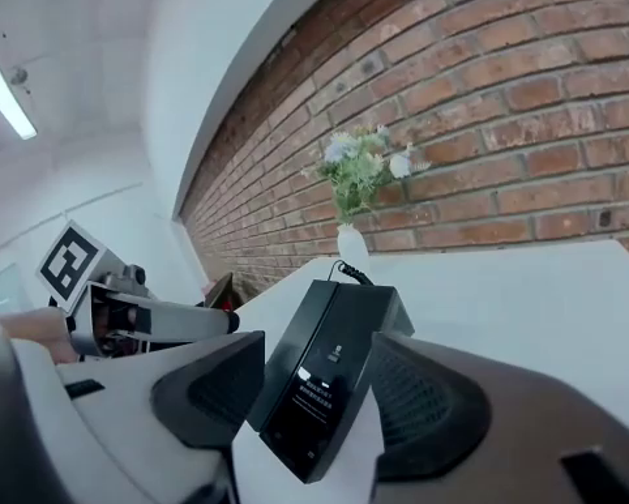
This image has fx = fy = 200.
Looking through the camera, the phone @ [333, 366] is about 17.1 cm away.
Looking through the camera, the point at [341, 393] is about 14.8 cm away.
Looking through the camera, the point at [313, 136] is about 50.6 cm away.
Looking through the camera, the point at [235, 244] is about 128.6 cm away.
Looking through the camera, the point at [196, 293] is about 276.9 cm away.
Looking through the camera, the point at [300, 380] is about 17.7 cm away.
